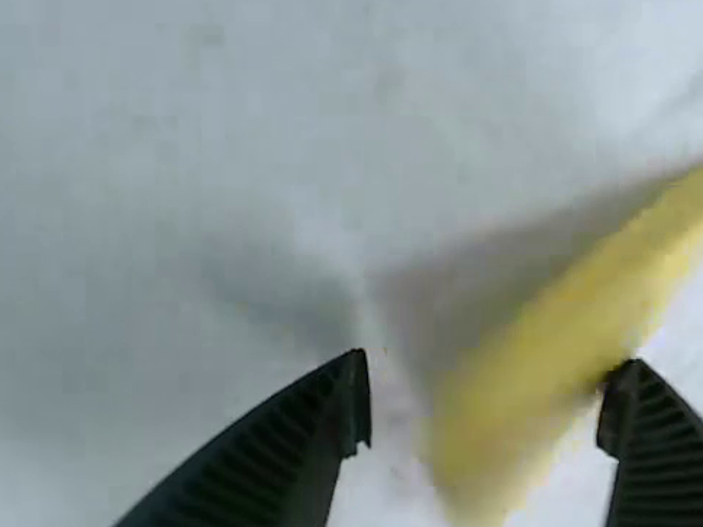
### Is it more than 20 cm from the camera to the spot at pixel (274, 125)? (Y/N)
N

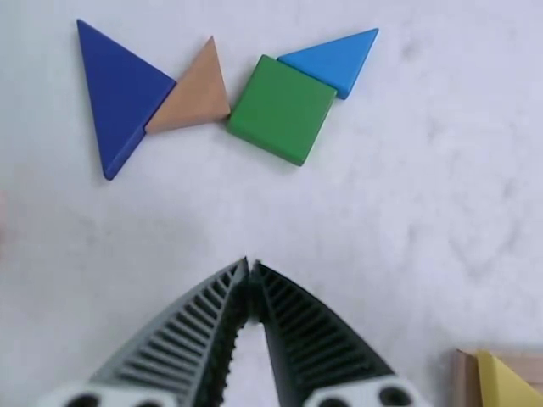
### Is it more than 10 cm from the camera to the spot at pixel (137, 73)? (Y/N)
Y

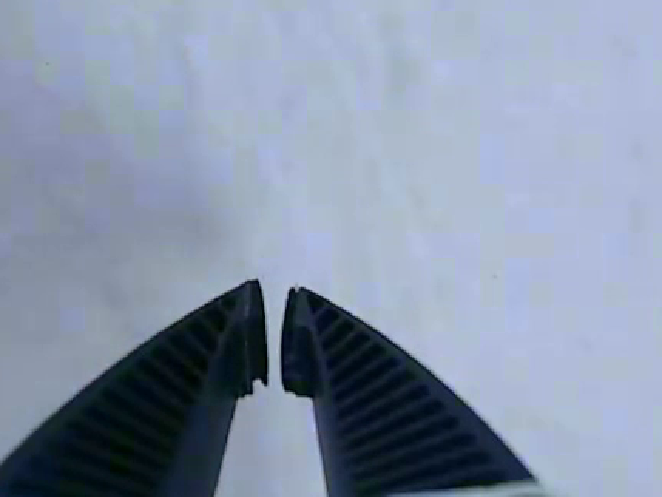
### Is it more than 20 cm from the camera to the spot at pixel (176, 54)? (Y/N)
N

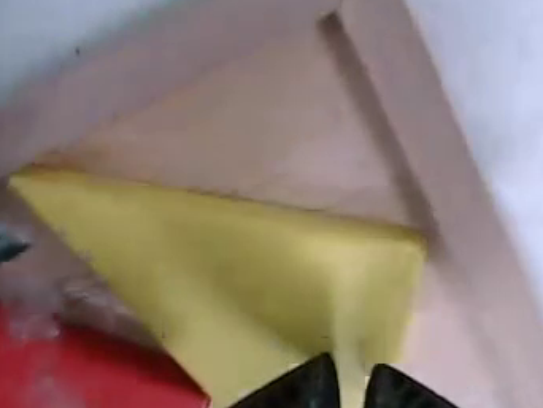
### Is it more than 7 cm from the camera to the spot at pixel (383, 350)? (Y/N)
Y

